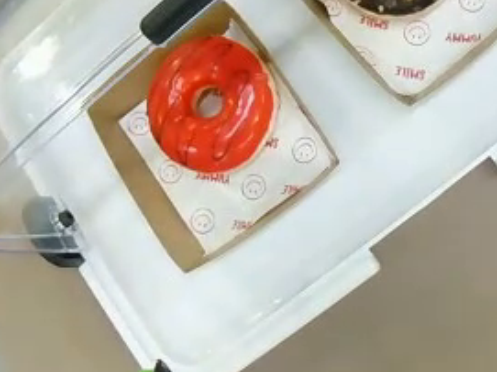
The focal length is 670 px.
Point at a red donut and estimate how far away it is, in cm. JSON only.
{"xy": [211, 96], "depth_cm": 46.0}
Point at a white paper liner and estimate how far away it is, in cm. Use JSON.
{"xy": [411, 50], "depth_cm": 44.2}
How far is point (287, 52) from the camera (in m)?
0.464
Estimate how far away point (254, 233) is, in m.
0.458
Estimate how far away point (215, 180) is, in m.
0.471
